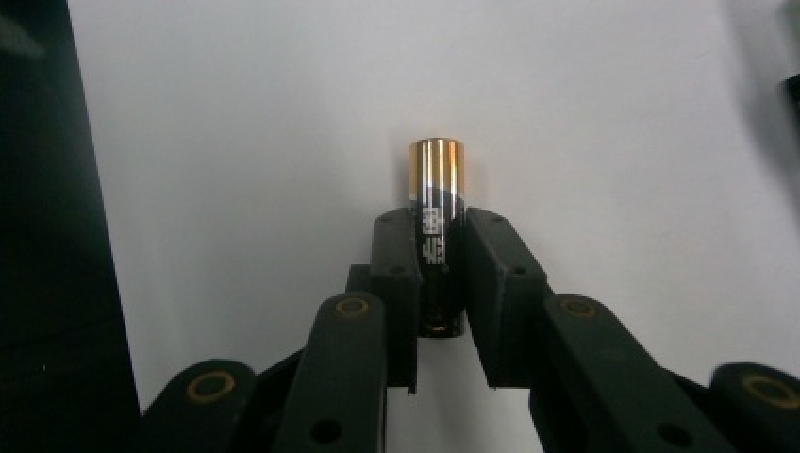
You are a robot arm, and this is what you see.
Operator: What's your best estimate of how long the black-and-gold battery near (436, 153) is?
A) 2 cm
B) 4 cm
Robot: B)
